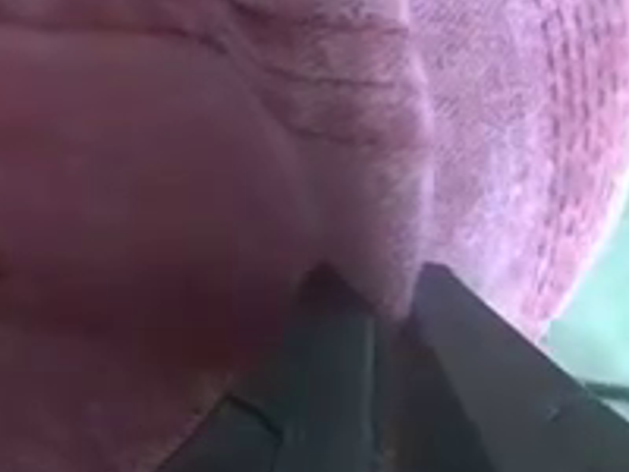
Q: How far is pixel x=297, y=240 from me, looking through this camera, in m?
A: 0.12 meters
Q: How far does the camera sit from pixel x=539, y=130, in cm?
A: 13 centimeters
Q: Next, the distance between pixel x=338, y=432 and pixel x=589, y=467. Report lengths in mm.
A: 16 millimeters
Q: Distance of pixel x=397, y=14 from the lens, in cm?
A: 10 centimeters
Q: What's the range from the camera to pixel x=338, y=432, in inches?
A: 3 inches
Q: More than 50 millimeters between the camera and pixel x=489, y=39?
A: Yep
